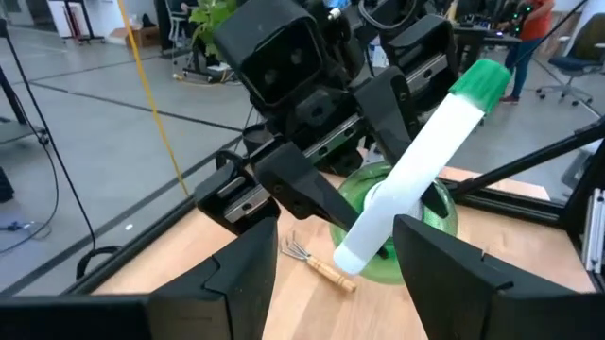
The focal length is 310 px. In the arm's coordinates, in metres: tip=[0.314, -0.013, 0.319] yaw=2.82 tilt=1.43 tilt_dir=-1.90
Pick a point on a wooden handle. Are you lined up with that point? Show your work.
Wooden handle: pixel (322, 267)
Going straight down, the gripper lands: below the picture
Error right in the picture ≈ 0.044 m
Error up in the picture ≈ 0.282 m
Picture right, in the arm's axes = (cos(yaw), sin(yaw)) = (cos(2.82), sin(2.82)) = (-0.949, 0.316)
Picture up, in the arm's axes = (-sin(yaw), cos(yaw)) = (-0.316, -0.949)
Move = error right × picture right + error up × picture up = 0.044 × (-0.949, 0.316) + 0.282 × (-0.316, -0.949) = (-0.131, -0.254) m
New position = tip + move = (0.314, -0.013) + (-0.131, -0.254) = (0.183, -0.267) m
Distance to move = √((-0.131)² + (-0.254)²) = 0.286 m
Lined up (within 0.02 m)? 0.286 ≥ 0.02, so no
